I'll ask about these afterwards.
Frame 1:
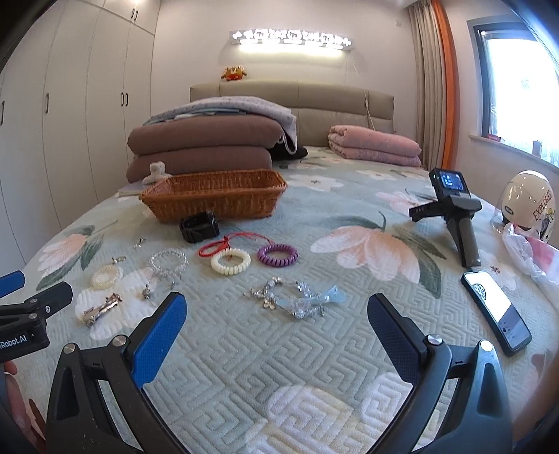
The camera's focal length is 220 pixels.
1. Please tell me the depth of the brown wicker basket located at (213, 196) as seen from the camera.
35.0 cm
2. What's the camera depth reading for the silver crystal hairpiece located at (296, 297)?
22.9 cm
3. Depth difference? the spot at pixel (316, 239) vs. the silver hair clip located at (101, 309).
16.2 cm
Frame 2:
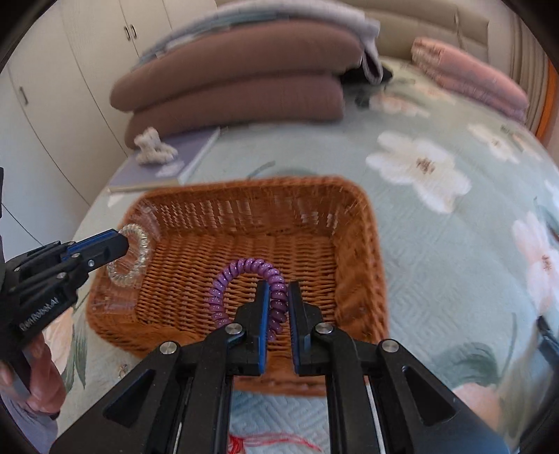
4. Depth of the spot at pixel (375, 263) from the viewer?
14.7 cm
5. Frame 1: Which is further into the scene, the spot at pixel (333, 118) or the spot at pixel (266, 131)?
the spot at pixel (333, 118)
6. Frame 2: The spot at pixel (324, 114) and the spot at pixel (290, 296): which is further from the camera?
the spot at pixel (324, 114)
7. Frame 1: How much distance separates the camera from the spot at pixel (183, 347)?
16.5 cm
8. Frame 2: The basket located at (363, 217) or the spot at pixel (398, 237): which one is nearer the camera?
the basket located at (363, 217)
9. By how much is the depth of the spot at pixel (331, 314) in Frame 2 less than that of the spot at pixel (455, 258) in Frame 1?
10.8 cm
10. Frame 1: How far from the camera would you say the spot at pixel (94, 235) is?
34.3 cm
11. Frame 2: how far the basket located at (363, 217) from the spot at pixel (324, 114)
30.6 cm
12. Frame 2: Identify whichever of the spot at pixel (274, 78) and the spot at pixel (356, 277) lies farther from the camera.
the spot at pixel (274, 78)
